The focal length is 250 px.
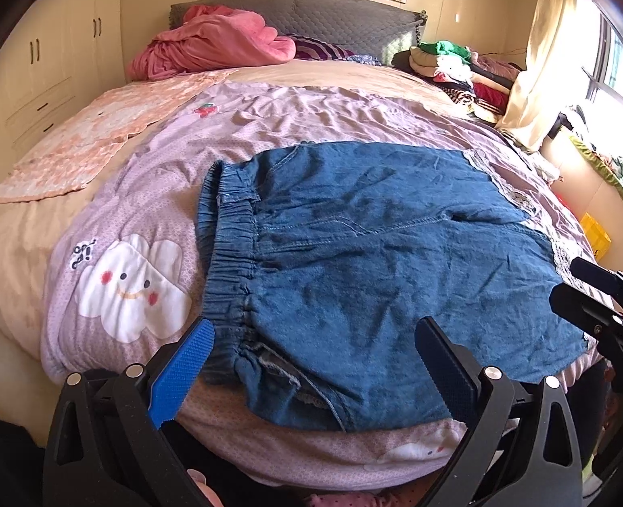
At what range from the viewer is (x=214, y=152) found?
0.31 metres

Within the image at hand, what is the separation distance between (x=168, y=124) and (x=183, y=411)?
450 millimetres

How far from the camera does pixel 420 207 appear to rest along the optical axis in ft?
0.78

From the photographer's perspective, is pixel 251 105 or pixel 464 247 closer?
pixel 464 247

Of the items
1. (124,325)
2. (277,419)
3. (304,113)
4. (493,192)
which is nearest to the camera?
(277,419)

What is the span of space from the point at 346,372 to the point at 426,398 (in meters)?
0.07

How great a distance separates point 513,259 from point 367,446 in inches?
10.00

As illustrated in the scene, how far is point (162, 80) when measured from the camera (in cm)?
85.5

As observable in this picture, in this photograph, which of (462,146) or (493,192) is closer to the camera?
(493,192)

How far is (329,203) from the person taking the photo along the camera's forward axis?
23.8 centimetres

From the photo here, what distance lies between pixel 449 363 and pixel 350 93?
679 millimetres

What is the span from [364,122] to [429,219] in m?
0.30

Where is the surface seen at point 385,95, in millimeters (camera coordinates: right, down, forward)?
(256, -542, 706)

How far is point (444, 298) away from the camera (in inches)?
7.60

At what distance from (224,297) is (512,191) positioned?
0.51 metres

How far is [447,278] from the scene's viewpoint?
20.6 centimetres

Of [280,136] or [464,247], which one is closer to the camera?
[464,247]

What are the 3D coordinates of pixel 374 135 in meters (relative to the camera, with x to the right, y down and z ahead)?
(0.107, -0.199, 0.379)

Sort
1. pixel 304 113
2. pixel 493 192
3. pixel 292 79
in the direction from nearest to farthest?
pixel 493 192 < pixel 304 113 < pixel 292 79

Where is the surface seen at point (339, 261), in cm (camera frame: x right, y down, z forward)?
(2.3, 0.6, 19.9)

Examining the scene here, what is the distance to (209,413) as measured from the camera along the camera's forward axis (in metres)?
0.14

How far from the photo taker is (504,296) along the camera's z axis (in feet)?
0.65

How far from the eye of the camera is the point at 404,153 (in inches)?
13.25
